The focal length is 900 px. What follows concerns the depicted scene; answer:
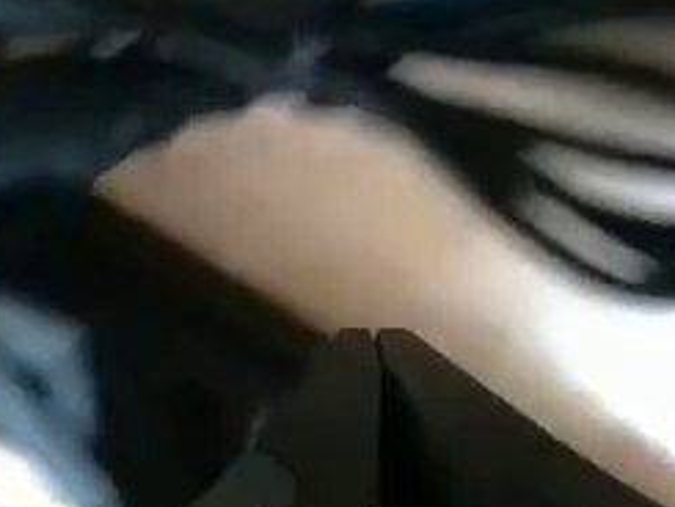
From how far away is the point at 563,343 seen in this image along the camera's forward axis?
0.158 metres

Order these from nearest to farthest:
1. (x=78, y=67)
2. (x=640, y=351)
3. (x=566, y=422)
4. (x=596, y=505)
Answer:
(x=596, y=505), (x=78, y=67), (x=640, y=351), (x=566, y=422)

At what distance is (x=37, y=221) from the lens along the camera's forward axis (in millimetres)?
173

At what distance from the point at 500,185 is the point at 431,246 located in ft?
0.074

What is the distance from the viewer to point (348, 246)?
0.511 feet

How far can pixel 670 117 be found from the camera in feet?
0.398

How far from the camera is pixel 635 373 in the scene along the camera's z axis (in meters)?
0.163

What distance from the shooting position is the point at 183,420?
7.02 inches

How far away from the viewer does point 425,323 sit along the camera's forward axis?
0.540 ft

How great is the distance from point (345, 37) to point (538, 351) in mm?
73

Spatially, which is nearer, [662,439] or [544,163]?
[544,163]

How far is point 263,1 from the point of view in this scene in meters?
0.116

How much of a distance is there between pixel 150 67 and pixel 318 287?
0.183 ft

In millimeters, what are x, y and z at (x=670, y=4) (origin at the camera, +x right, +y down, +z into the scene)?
(39, -29, 106)

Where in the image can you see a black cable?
[494,125]

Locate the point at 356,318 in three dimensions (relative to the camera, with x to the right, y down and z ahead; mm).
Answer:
(3, 12, 170)

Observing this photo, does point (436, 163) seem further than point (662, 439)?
No

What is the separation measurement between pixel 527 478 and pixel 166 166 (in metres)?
0.103
